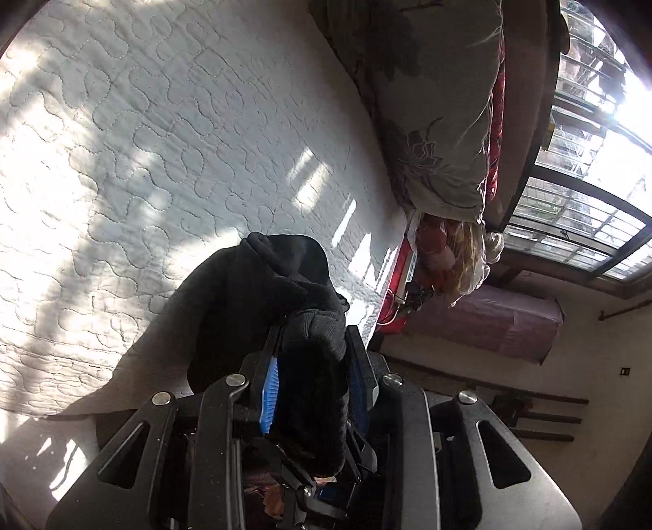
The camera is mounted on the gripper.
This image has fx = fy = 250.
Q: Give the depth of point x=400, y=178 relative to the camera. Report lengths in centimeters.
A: About 57.8 cm.
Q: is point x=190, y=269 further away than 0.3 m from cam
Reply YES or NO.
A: NO.
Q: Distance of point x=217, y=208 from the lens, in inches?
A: About 7.5 in.
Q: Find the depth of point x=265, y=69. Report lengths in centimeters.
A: About 18.3 cm.
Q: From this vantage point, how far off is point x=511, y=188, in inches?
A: About 33.2 in.
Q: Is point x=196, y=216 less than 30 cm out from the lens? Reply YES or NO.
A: YES.
